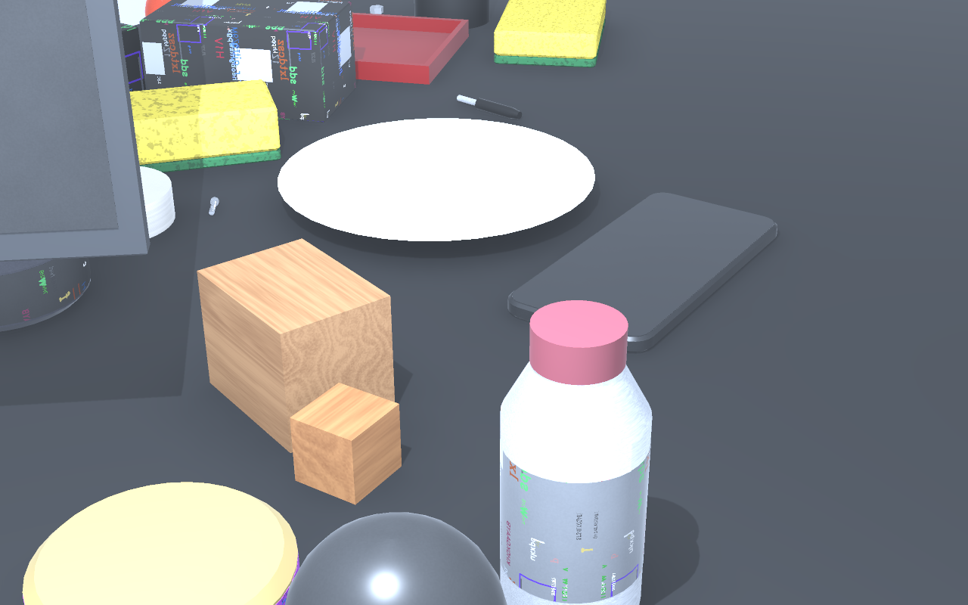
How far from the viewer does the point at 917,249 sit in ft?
2.276

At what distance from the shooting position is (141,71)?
0.912m

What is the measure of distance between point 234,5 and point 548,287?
366 millimetres

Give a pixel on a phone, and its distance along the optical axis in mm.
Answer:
(651, 264), 662 mm

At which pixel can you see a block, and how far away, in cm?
[346, 442], 49.2 cm

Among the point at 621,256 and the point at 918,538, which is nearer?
the point at 918,538

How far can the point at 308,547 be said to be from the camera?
481 mm

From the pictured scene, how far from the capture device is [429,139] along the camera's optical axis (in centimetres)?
80.7

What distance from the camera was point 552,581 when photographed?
0.429 m

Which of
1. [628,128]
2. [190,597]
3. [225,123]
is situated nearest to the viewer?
[190,597]

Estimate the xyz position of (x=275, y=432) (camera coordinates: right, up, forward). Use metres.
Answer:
(-0.084, -0.052, 0.539)

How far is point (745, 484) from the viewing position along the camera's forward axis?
51.4cm

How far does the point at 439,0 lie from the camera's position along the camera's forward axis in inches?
40.62

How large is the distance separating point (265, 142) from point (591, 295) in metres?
0.261

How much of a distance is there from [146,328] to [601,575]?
0.286m

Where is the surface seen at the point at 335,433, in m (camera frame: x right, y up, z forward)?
(-0.055, -0.048, 0.494)

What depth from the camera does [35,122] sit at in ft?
1.514

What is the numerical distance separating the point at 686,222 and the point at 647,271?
6.3 cm

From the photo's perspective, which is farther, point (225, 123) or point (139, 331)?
point (225, 123)
